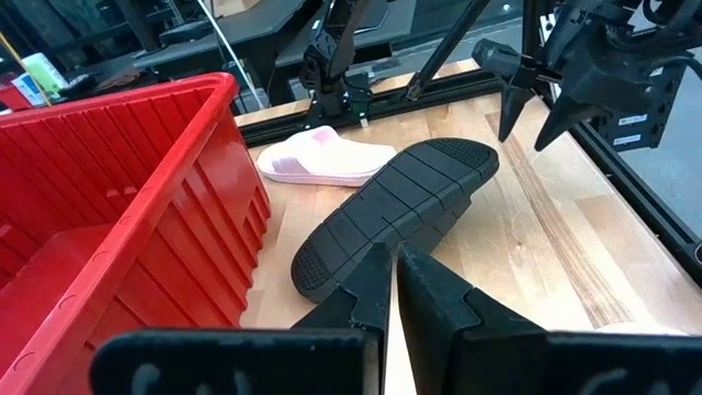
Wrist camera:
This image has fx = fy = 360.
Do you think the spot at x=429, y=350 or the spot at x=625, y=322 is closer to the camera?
the spot at x=429, y=350
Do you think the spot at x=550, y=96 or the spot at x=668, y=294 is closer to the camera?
the spot at x=668, y=294
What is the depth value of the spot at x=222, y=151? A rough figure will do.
approximately 40 cm
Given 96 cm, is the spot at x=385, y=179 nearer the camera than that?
yep
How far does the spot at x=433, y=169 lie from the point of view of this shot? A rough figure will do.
approximately 39 cm
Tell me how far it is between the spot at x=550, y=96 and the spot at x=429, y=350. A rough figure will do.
approximately 63 cm
